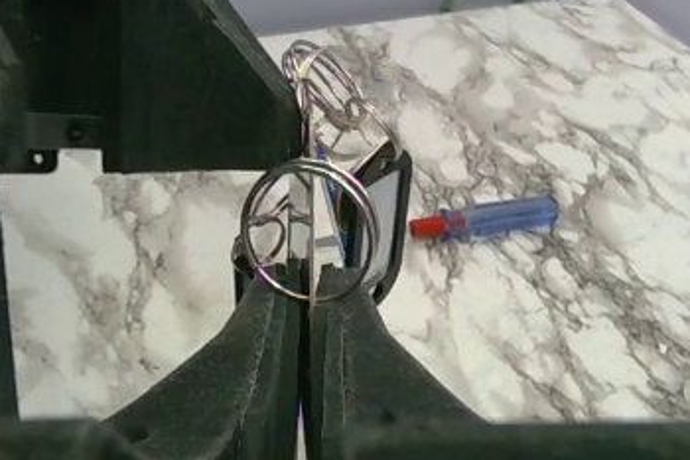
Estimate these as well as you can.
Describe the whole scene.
A dark gripper holds a metal ring, with more rings and dark-framed tags attached, above a white surface with grey-brown marbling. To the right lies a translucent blue object with a red tip. Another dark, angular part fills the upper left.
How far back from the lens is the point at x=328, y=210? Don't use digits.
fifteen centimetres
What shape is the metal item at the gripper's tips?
A round ring
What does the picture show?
A dark gripper is holding a bunch of metal rings and tags over a marbled surface, near a blue object with a red tip.
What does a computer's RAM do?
Temporarily stores data in use
